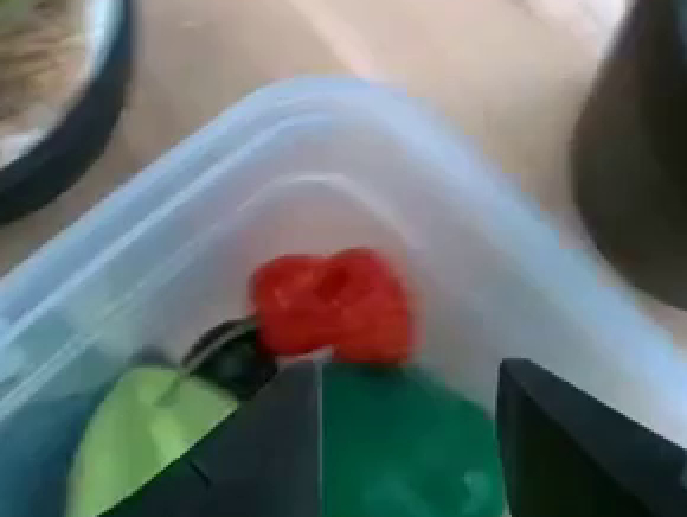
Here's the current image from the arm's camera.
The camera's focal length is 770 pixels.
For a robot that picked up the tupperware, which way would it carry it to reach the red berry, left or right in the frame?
right
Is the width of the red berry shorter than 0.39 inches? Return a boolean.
false
